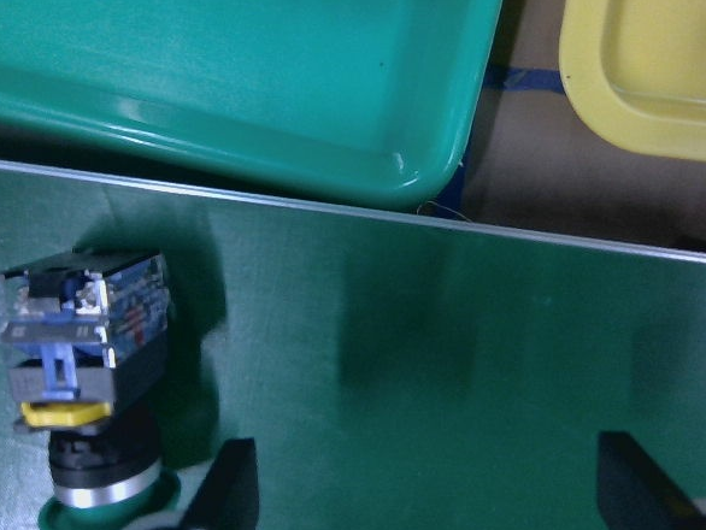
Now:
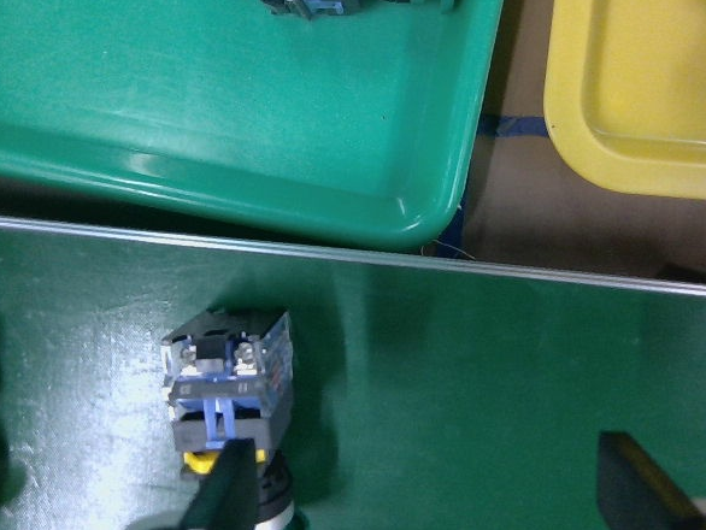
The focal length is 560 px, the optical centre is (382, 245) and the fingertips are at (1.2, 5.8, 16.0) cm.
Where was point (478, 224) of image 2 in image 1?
[481, 185]
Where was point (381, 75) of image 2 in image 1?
[380, 16]
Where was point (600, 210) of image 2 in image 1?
[614, 173]
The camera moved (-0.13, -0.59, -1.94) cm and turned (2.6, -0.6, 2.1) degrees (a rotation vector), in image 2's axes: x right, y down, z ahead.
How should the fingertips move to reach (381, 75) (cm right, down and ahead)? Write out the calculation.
In image 1: (380, 16)
Lens distortion: small
Without the rotation = (380, 16) rotated by (-2.6, 0.6, -2.1) degrees = (378, 45)
Disparity in y = 45 - 75 = -30 px
Pixels from centre = 45 - 245 = -200 px
Depth = (focal length * move down - pixels from centre * move ahead) / disparity = (560 * (-0.59) - (-200) * (-1.94)) / (-30) = (-330.4 - 388) / (-30) = -718.4 / (-30) = 23.9 cm
Right of the camera = (x - centre x) * depth / focal length = (381 - 382) * 23.9 / 560 = 0.0 cm
Down from the camera = (y - centre y) * depth / focal length = (75 - 245) * 23.9 / 560 = -7.3 cm
From the fingertips = (right, down, depth) - fingertips = (0.0, -7.3, 23.9) - (1.2, 5.8, 16.0) = (-1.2, -13.1, 7.9) cm
Would the fingertips close on that exact spot? no
